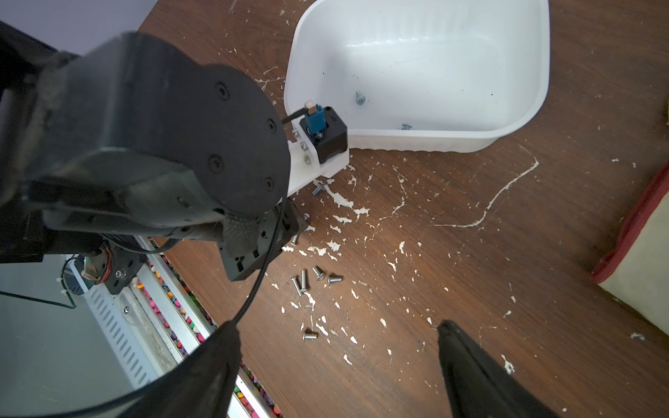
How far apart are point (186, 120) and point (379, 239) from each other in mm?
229

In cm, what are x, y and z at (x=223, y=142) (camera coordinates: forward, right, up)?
(8.3, -4.0, 2.0)

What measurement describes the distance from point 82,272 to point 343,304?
38.2 cm

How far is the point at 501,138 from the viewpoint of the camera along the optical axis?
254mm

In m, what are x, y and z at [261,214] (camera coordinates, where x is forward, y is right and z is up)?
(0.097, -0.031, -0.004)

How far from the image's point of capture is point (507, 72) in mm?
257

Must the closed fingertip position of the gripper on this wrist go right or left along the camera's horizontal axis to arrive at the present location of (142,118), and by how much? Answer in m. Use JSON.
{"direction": "left", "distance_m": 0.052}

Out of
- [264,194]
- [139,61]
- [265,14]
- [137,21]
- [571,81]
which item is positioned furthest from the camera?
[137,21]

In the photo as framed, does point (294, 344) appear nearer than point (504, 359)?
No

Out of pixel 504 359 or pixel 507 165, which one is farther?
pixel 507 165

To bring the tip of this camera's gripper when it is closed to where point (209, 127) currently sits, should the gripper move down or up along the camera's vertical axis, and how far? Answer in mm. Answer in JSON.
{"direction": "up", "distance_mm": 74}

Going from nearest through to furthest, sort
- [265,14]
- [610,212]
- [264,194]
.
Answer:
[264,194]
[610,212]
[265,14]

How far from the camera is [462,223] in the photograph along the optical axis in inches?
9.86

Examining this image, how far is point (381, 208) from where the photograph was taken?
0.903 ft

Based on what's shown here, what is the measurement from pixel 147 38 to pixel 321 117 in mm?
112

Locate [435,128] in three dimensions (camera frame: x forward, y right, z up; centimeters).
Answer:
(27.2, 11.5, 8.1)

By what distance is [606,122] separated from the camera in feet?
0.762

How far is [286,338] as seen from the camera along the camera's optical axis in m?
0.278

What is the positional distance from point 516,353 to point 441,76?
283 mm

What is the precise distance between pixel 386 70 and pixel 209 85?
273mm

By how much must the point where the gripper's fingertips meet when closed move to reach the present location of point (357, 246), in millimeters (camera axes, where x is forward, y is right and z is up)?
(180, 24, 3)

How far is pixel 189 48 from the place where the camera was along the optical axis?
0.407 metres

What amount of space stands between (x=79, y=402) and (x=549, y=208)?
63.9cm

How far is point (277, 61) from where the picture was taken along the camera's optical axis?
0.352m

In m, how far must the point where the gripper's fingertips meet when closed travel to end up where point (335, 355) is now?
0.198

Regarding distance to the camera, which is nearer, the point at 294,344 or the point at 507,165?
the point at 507,165

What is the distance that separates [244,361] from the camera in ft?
0.941
